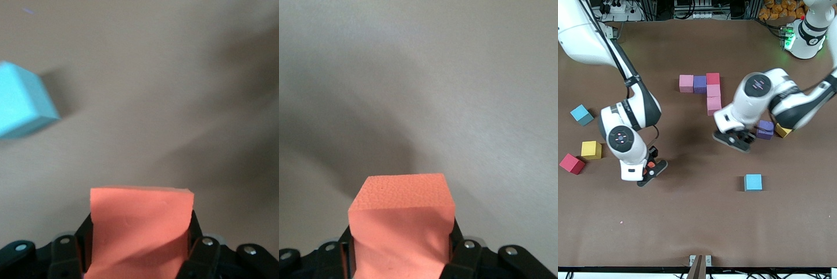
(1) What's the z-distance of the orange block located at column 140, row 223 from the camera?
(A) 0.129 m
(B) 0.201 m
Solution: A
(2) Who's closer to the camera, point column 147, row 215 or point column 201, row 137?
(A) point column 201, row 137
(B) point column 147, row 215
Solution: B
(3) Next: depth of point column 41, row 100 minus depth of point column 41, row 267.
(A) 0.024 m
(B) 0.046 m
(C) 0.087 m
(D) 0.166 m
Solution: D
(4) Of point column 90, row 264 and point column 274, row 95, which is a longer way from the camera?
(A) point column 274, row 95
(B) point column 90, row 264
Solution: A
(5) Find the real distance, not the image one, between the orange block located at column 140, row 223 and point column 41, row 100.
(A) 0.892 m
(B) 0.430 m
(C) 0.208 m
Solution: C
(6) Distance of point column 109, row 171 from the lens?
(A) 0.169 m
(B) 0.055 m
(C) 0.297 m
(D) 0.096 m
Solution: C
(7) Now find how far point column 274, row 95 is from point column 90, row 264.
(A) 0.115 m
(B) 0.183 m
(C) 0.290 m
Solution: C
